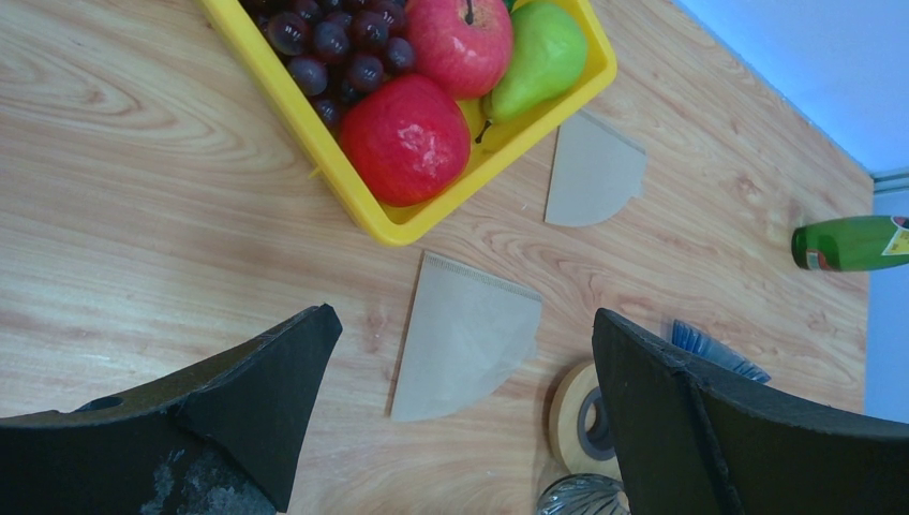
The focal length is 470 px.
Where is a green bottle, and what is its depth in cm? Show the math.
Pixel: (857, 244)
Opposite edges: (850, 218), (850, 270)
Span in the image = 270 - 218 = 52 px
Physical span: about 6.4 cm
Distance = focal length * physical span / span in the image = 470 * 6.4 / 52 = 57.8 cm
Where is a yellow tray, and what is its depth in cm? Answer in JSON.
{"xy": [396, 225], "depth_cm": 25.9}
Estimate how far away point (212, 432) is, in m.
0.08
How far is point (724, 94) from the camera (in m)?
0.55
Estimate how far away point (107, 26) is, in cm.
24.7
